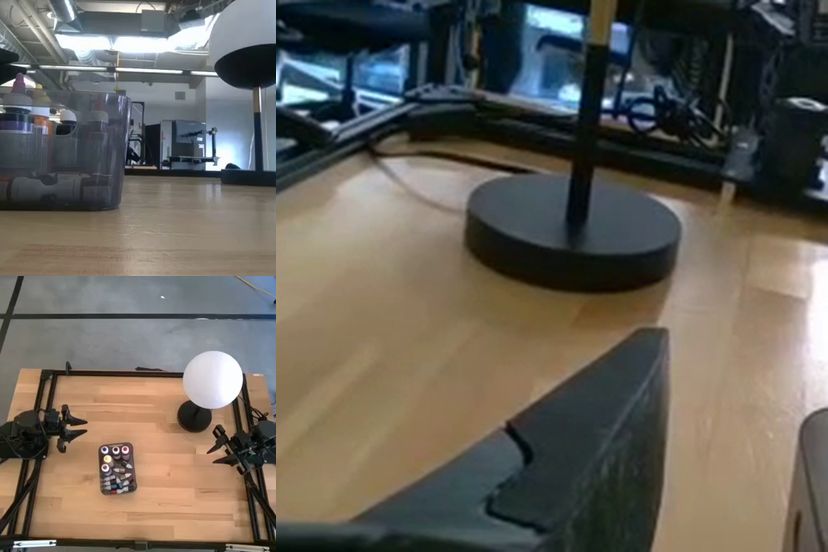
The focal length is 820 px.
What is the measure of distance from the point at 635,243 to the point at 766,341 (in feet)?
0.37

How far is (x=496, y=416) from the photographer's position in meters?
0.42

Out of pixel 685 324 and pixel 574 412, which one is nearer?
pixel 574 412

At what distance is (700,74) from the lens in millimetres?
1109

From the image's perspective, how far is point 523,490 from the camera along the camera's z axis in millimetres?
65

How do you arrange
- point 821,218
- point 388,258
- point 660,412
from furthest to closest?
point 821,218 → point 388,258 → point 660,412

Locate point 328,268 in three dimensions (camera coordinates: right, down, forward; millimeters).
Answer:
(-135, -6, 537)

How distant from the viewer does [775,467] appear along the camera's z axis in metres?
0.40

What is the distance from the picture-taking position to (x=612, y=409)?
3.10 inches

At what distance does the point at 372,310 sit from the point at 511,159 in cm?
30.6

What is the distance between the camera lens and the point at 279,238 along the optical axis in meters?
0.57

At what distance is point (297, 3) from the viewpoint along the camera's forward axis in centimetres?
262.9

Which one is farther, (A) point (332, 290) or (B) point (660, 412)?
(A) point (332, 290)

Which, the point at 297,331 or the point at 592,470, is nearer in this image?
the point at 592,470

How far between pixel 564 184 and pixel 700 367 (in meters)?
0.22

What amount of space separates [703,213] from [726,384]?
275mm

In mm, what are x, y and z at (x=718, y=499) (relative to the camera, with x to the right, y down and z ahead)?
(77, 103, 375)

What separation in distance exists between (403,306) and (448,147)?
29.7 cm

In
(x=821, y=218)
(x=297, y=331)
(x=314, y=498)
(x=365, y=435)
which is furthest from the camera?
(x=821, y=218)

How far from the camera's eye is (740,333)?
519 mm

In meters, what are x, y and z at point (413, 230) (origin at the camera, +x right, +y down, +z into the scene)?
(-0.095, -0.033, 0.603)

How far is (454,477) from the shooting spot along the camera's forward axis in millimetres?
68

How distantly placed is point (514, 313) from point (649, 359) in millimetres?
423
